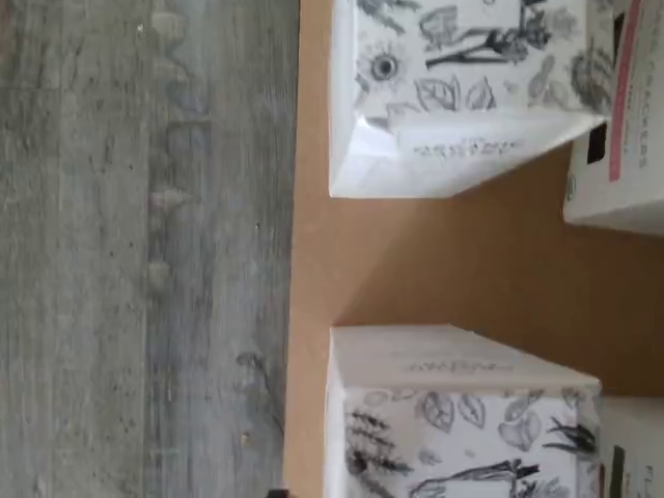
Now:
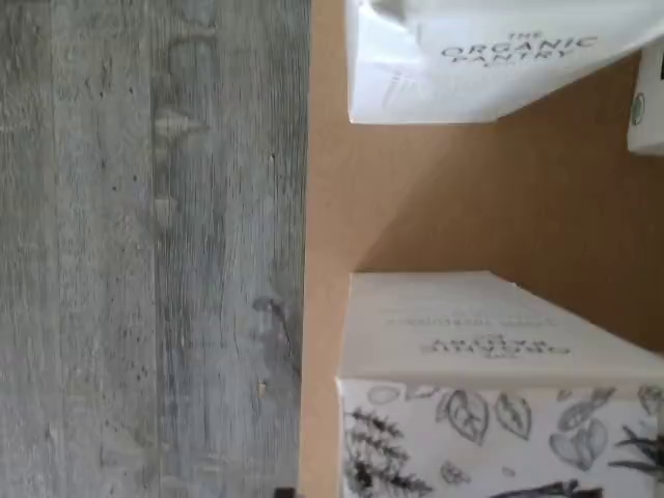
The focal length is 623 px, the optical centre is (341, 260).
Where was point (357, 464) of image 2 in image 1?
[355, 452]
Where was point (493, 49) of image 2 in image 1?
[450, 148]
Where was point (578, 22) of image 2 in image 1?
[509, 130]
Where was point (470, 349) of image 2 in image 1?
[439, 368]
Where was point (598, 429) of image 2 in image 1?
[533, 419]
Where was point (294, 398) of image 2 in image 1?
[273, 449]
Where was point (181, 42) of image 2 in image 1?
[177, 126]
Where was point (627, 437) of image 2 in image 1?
[555, 425]
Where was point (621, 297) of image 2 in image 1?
[564, 347]
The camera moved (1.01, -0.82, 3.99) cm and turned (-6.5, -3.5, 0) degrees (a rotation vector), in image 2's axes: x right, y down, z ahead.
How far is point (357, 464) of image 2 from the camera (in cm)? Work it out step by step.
Same point in image 1: (355, 452)
Lens distortion: small
Without the rotation = (355, 452) rotated by (6.5, 3.5, 0) degrees = (392, 377)
Disparity in y = 377 - 464 = -87 px
Pixels from centre = 377 - 260 = 117 px
Depth = (focal length * move down - pixels from centre * move ahead) / disparity = (623 * (-0.82) - 117 * 3.99) / (-87) = (-510.86 - 466.83) / (-87) = -977.69 / (-87) = 11.2 cm
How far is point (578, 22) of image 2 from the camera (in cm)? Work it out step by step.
Same point in image 1: (509, 130)
Lens distortion: small
Without the rotation = (509, 130) rotated by (6.5, 3.5, 0) degrees = (557, 51)
Disparity in y = 51 - 22 = 29 px
Pixels from centre = 51 - 260 = -209 px
Depth = (focal length * move down - pixels from centre * move ahead) / disparity = (623 * (-0.82) - (-209) * 3.99) / 29 = (-510.86 - (-833.91)) / 29 = 323.05 / 29 = 11.1 cm
